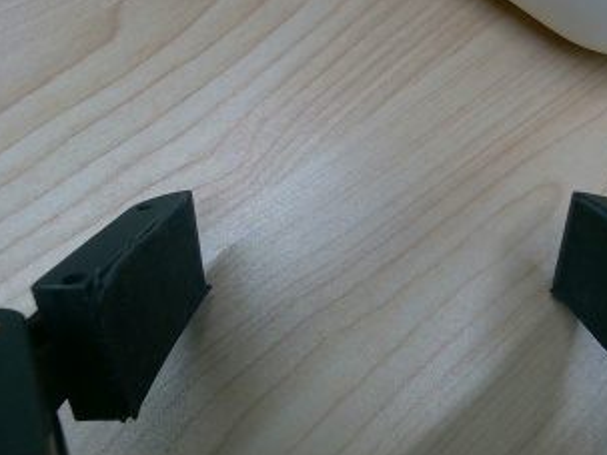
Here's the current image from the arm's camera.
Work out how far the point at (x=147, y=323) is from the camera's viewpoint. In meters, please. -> 0.076
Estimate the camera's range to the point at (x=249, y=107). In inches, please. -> 5.0
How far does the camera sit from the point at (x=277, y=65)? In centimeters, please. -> 13.2
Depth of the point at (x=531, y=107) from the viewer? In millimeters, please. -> 120
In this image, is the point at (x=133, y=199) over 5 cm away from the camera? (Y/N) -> Y
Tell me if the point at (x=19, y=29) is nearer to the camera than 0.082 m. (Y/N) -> N
